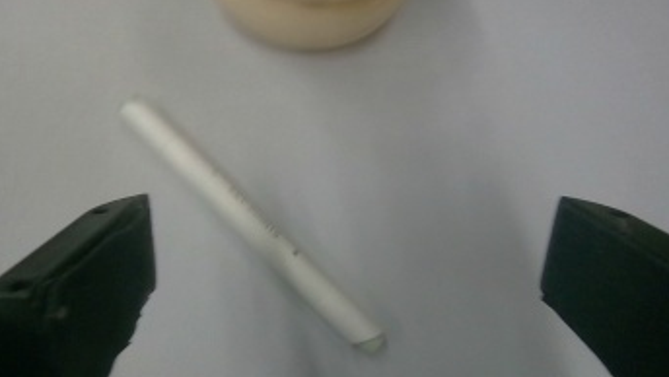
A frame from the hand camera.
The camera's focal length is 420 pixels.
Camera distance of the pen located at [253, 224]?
7.0 inches

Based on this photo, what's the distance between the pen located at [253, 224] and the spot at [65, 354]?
4.7 inches

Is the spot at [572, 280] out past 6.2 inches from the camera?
no

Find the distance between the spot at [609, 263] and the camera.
3.0 inches

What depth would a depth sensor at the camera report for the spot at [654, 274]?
2.7 inches

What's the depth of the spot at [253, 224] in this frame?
7.0 inches

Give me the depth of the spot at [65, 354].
2.3 inches

